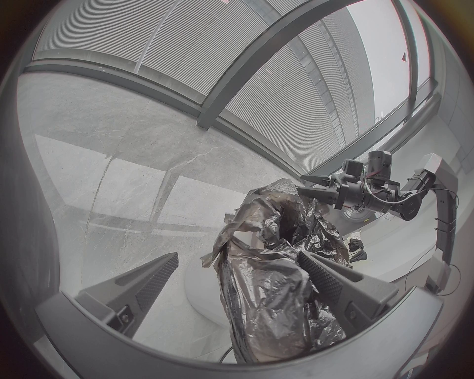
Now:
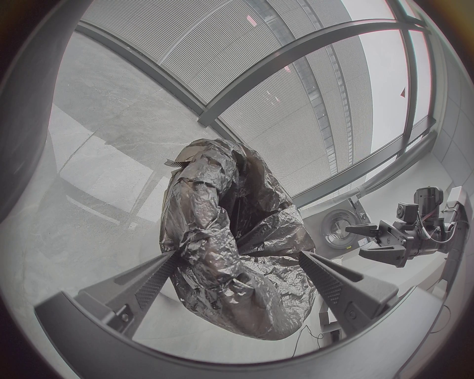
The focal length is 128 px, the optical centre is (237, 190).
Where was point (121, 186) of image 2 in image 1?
[149, 235]
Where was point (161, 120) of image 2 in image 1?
[161, 141]
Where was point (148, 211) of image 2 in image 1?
[183, 249]
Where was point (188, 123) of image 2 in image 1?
[189, 131]
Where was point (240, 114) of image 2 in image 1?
[240, 105]
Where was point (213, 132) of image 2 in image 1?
[216, 131]
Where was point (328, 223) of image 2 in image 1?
hidden
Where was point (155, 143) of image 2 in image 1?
[165, 172]
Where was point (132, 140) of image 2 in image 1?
[141, 179]
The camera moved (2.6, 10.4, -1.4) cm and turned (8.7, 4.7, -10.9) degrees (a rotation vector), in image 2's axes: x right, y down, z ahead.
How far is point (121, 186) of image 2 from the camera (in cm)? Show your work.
Same point in image 1: (149, 235)
Lens distortion: too large to triangulate
Estimated depth ≈ 22.1 cm
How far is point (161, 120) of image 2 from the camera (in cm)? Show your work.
Same point in image 1: (161, 141)
Lens distortion: too large to triangulate
Estimated depth ≈ 40.9 cm
